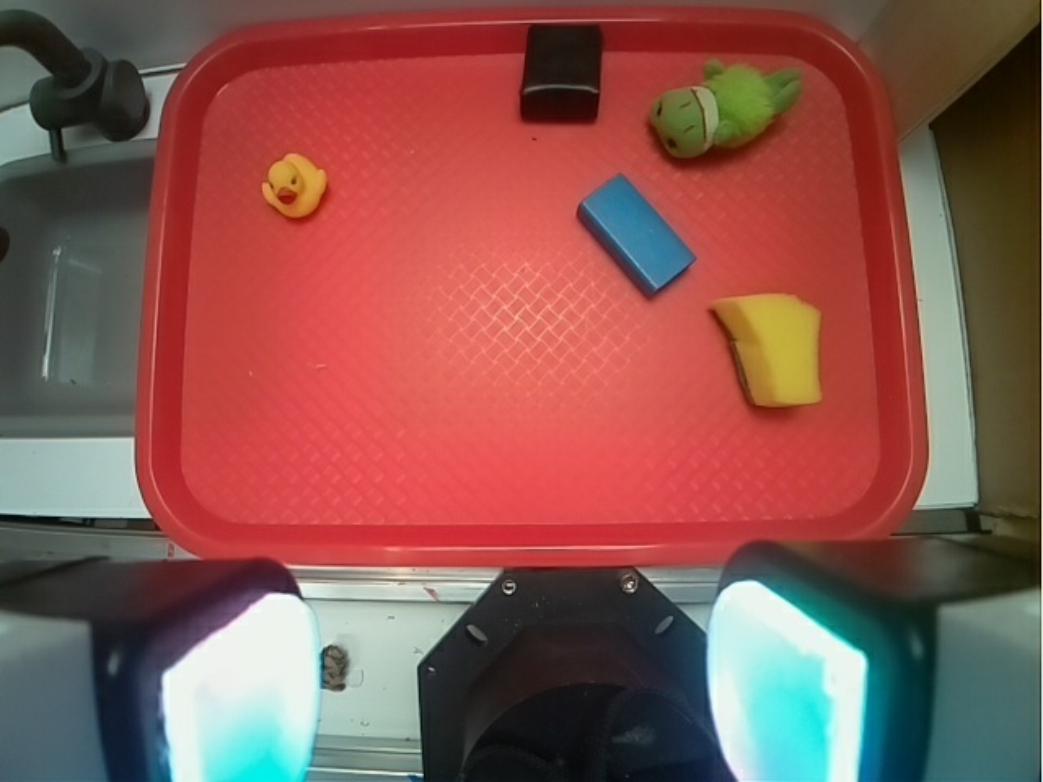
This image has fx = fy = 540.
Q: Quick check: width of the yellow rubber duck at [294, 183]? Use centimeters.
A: 3.0 centimeters.
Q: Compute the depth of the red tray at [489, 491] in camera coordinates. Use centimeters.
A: 28.4 centimeters.
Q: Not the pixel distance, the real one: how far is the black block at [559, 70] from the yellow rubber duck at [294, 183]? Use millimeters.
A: 153 millimeters.
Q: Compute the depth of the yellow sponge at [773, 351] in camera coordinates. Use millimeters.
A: 251 millimeters.
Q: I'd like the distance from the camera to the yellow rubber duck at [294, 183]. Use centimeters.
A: 28.0 centimeters.
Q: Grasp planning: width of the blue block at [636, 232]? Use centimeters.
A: 3.2 centimeters.
